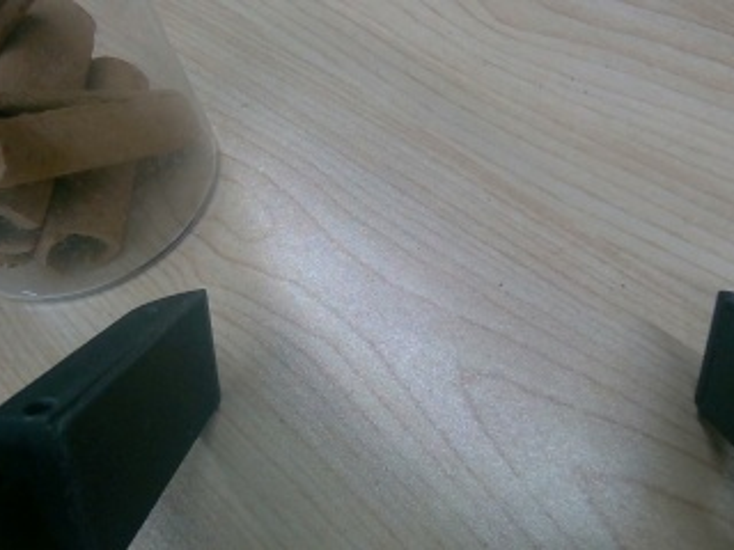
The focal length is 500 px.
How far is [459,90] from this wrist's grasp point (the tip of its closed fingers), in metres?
0.05

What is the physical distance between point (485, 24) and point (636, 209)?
0.213 feet

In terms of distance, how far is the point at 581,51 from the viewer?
0.12 m

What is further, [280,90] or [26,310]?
[280,90]

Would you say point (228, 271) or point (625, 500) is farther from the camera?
point (228, 271)

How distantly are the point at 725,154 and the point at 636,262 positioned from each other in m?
0.04

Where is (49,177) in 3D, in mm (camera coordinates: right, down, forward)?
(-49, -15, 81)

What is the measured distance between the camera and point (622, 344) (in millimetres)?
85

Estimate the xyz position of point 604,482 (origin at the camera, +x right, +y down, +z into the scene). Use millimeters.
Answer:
(38, 33, 75)

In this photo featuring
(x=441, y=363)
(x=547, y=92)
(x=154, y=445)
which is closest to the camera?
(x=154, y=445)

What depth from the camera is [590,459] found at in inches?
3.04

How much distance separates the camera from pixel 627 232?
95 mm

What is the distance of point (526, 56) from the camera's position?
0.12 metres

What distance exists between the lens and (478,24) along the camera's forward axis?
0.419ft

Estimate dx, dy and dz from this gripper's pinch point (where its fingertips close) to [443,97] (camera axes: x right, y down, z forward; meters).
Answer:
(-0.001, -0.049, 0.005)

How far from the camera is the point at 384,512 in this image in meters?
0.08

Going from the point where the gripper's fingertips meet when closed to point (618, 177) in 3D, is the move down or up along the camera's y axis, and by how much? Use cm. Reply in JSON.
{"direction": "up", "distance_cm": 2.7}

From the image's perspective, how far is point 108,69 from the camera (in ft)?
0.27

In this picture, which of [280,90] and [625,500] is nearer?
[625,500]

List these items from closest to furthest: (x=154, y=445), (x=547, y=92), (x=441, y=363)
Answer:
(x=154, y=445), (x=441, y=363), (x=547, y=92)

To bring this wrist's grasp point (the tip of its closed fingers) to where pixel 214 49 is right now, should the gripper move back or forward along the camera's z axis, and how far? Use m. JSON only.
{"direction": "forward", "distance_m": 0.020}

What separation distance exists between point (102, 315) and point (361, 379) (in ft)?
0.17

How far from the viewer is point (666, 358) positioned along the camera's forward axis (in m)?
0.08

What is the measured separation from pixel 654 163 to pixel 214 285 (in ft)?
0.31

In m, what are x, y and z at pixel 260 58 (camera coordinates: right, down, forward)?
(-0.026, -0.055, 0.128)

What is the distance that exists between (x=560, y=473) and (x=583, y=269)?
3.8 cm
